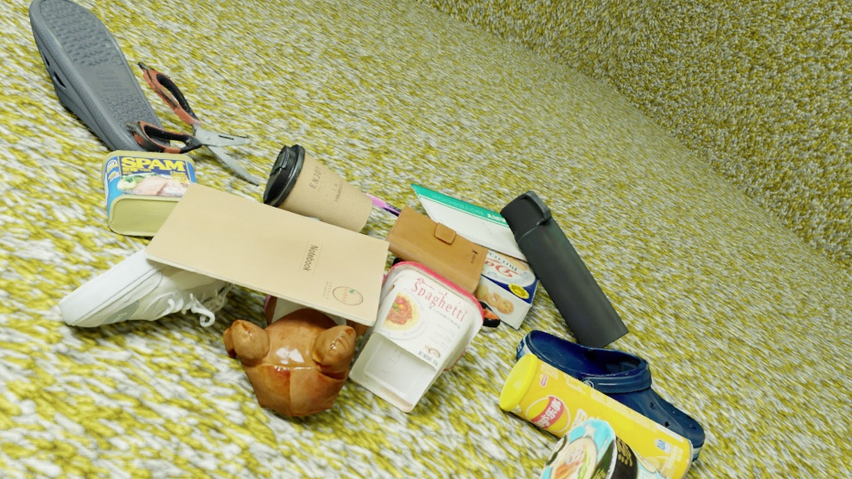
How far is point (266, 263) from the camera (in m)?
0.78
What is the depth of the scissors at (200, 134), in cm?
108.8
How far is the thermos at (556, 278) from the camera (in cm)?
118.3
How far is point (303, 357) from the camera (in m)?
0.74
